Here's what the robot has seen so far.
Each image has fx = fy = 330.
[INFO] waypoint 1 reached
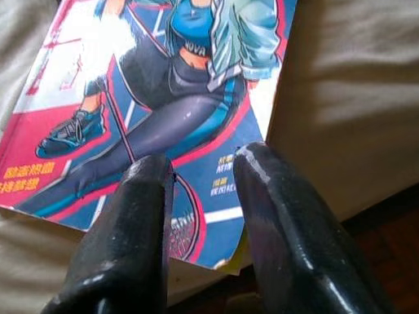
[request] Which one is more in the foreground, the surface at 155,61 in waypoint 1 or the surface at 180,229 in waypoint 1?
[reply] surface at 180,229 in waypoint 1
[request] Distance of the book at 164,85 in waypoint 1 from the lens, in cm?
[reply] 17.4
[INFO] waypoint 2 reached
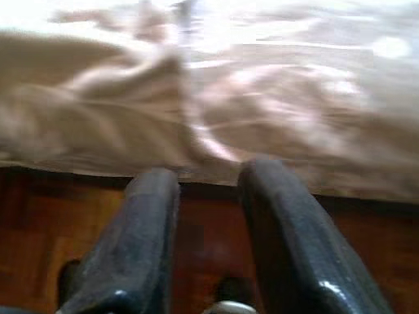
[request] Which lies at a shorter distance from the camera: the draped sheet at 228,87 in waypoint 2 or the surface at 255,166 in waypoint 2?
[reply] surface at 255,166 in waypoint 2
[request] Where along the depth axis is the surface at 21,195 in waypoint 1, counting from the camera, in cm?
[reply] 17.0
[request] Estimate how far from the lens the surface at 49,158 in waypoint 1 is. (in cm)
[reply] 17.4
